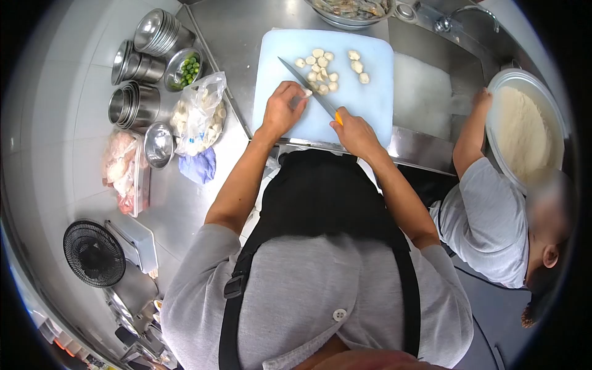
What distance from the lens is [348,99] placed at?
0.449 m

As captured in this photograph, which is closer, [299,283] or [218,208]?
[299,283]

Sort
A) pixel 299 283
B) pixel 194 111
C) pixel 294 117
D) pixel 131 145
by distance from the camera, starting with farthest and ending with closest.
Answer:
pixel 131 145
pixel 294 117
pixel 194 111
pixel 299 283

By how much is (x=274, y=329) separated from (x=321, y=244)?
0.334 ft

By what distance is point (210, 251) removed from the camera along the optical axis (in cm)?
25.6

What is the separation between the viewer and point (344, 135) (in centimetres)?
39.3

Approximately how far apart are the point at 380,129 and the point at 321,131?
0.162 m

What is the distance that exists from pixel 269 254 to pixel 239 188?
22.6 cm

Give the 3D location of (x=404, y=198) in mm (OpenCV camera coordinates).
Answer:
(235, 33, 324)

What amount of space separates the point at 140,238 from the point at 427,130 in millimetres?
1444

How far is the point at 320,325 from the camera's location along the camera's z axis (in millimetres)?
126

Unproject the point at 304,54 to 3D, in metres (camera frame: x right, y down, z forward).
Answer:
(0.050, -0.356, 0.437)

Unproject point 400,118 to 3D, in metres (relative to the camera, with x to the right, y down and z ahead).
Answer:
(0.511, -0.286, 0.706)

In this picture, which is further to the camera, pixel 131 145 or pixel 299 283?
pixel 131 145

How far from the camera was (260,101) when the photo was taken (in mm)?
497

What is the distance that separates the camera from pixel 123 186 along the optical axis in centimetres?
53.6

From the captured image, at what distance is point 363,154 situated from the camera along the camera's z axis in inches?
14.15

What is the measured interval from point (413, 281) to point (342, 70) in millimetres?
500

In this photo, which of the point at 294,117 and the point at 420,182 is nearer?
the point at 294,117

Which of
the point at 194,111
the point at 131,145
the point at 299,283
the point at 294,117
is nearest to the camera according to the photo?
the point at 299,283

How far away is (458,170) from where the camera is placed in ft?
0.999

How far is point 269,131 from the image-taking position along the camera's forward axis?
42.1cm

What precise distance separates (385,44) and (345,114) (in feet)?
0.955
